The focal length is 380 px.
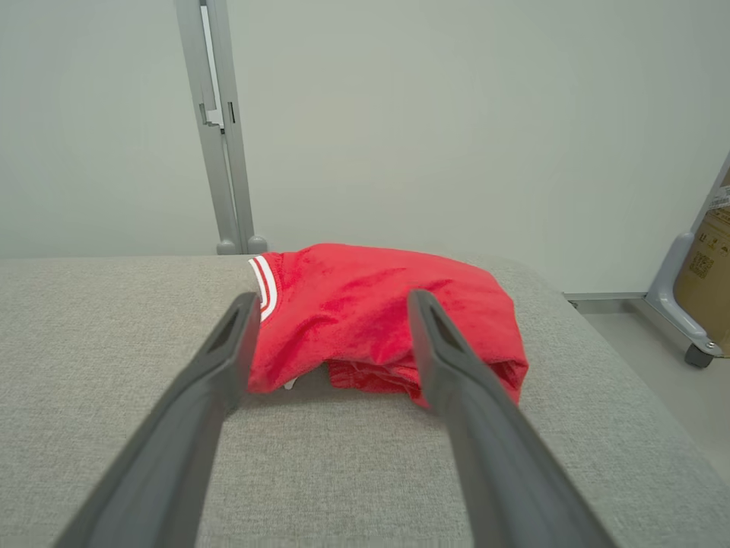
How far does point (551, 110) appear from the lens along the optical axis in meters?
0.667

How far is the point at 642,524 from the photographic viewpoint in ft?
0.693

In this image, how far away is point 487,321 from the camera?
0.233 m

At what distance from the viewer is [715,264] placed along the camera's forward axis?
2.802 ft

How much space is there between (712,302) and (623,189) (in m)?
0.344

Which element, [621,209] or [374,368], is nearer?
[374,368]

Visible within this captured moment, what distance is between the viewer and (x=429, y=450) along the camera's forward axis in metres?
0.238

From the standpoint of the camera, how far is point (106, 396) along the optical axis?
24.3 centimetres

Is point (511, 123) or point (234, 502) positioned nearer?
point (234, 502)

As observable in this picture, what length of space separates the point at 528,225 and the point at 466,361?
0.789 meters

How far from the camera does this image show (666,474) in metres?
0.238

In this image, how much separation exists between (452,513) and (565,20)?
0.687 meters

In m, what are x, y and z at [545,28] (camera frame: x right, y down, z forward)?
(0.275, -0.375, 0.592)

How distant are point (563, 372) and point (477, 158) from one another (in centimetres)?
49.5

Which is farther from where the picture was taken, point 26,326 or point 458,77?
point 458,77

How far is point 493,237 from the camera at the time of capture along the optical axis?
0.811 m

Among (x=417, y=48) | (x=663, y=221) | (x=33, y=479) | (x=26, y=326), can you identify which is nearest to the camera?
(x=33, y=479)

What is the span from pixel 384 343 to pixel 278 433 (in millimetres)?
89

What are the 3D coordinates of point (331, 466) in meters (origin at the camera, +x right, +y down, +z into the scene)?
(-0.020, 0.115, 0.224)

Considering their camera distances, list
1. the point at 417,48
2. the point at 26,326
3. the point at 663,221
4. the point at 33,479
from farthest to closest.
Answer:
1. the point at 663,221
2. the point at 417,48
3. the point at 26,326
4. the point at 33,479

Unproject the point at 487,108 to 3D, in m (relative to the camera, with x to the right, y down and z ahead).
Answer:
(0.207, -0.281, 0.658)

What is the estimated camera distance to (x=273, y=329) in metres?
0.248

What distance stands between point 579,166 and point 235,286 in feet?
2.219
